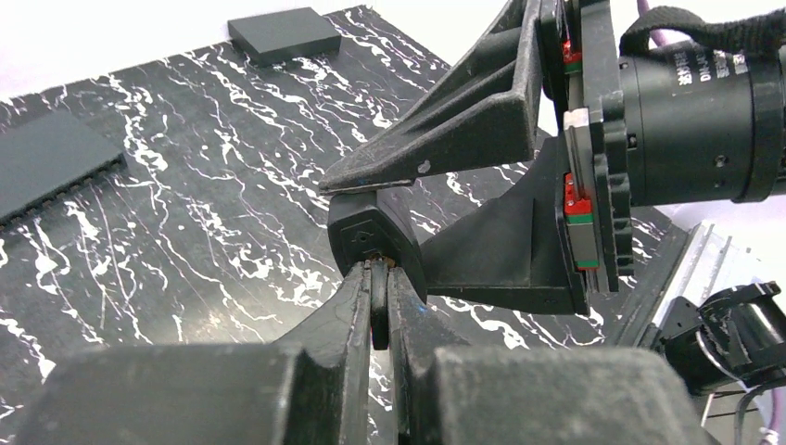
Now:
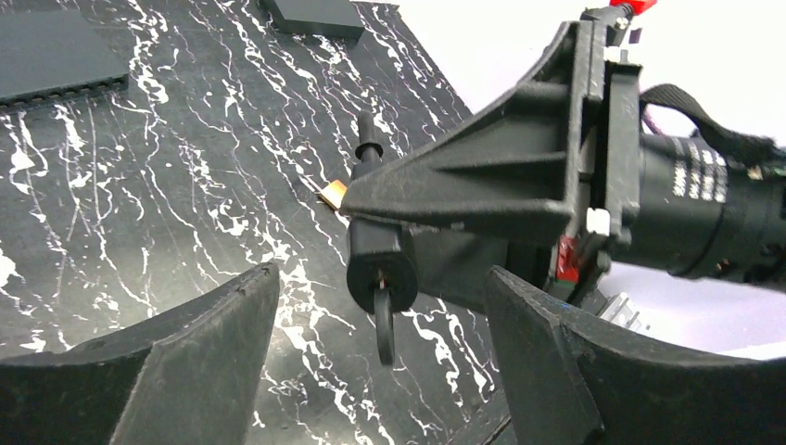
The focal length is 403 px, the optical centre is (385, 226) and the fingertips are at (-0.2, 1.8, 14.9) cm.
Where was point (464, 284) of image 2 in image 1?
[481, 268]
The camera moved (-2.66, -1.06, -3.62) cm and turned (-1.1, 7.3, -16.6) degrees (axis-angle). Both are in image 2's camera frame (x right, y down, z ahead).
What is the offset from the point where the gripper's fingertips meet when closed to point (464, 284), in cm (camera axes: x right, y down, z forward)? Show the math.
In image 1: (481, 268)
Lens distortion: small
Without the rotation = (481, 268) rotated by (1.1, -7.3, 16.6) degrees = (414, 277)
Parallax in x = 414 − 464 = -50 px
Pixels from centre = 414 − 385 = 29 px
Depth = (focal length × move right − pixels from centre × move ahead) / parallax = (403 × (-2.66) − 29 × (-3.62)) / (-50) = (-1071.98 − (-104.98)) / (-50) = -967 / (-50) = 19.3 cm
Right of the camera = (x − centre x) × depth / focal length = (464 − 385) × 19.3 / 403 = 3.8 cm
Down from the camera = (y − centre y) × depth / focal length = (284 − 226) × 19.3 / 403 = 2.8 cm
From the fingertips = (right, down, depth) − fingertips = (3.8, 2.8, 19.3) − (-0.2, 1.8, 14.9) = (4.0, 1.0, 4.4) cm
Between the fingers? no
